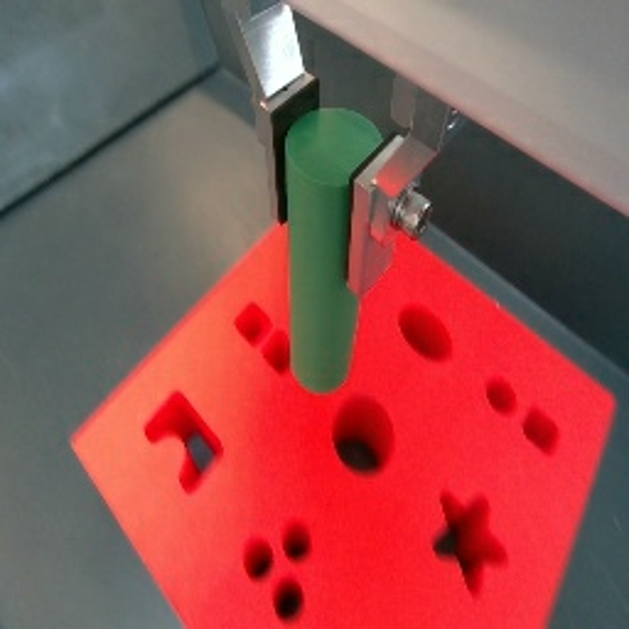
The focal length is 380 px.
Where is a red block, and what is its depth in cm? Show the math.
Position in the image: (450, 475)
Endpoints: (82, 428), (608, 428)
Size in pixels = 608 - 82 = 526 px
Actual size: about 30.4 cm
Distance from the camera = focal length * actual size / size in pixels = 380 * 30.4 / 526 = 22.0 cm
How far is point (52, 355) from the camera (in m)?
0.294
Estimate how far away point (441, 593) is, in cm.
18.4
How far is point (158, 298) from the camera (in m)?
0.319
